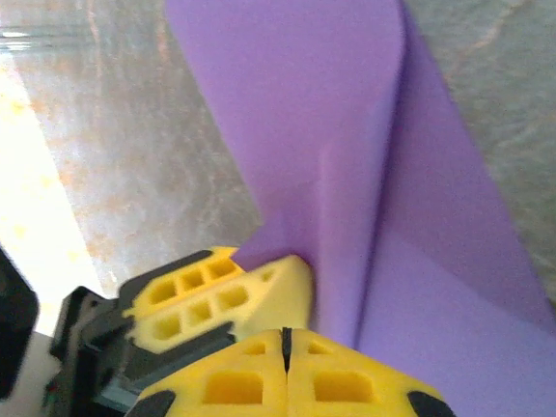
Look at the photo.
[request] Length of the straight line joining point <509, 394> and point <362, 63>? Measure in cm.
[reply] 9.5 centimeters.
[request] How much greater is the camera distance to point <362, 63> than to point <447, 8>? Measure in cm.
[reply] 2.1 centimeters.
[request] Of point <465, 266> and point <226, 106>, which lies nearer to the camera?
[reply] Point <465, 266>.
